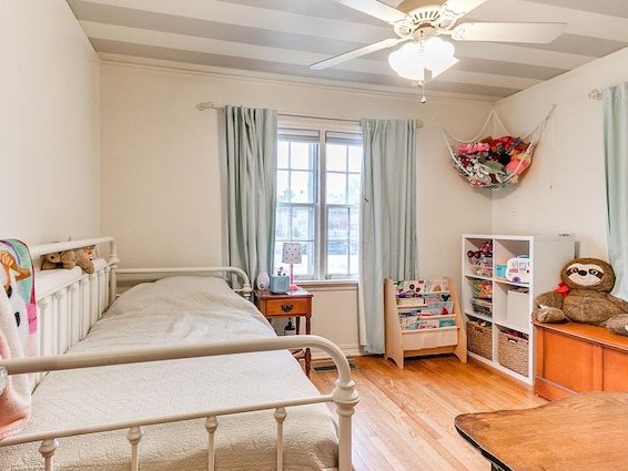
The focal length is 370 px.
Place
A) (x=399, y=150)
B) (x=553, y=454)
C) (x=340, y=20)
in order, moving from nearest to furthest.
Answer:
(x=553, y=454) < (x=340, y=20) < (x=399, y=150)

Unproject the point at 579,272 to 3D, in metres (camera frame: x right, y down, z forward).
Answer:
(1.90, 0.26, 2.71)

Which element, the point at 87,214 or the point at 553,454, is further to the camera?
the point at 87,214

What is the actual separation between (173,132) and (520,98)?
302 cm

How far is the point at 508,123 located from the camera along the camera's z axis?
3.55m

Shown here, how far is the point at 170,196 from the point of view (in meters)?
2.86

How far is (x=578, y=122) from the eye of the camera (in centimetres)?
290

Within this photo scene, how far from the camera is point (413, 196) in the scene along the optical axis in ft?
11.1

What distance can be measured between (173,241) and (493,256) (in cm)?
261

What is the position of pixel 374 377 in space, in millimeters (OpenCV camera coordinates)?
(467, 1104, 2899)

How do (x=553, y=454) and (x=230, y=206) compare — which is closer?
(x=553, y=454)

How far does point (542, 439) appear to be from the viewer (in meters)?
0.78

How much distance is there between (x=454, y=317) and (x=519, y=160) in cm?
146

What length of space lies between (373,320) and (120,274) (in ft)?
6.83

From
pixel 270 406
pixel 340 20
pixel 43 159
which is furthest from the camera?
pixel 340 20

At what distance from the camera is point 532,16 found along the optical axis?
2112 millimetres

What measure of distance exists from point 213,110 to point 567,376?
3157 mm

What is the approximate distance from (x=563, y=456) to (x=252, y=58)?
272 cm

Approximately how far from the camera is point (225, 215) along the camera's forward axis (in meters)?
2.95

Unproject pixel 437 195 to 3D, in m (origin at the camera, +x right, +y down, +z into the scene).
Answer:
(1.17, -0.38, 3.56)

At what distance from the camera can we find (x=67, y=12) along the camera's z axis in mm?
1968

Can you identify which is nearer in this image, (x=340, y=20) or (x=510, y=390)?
(x=340, y=20)

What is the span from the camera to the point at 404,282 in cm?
330
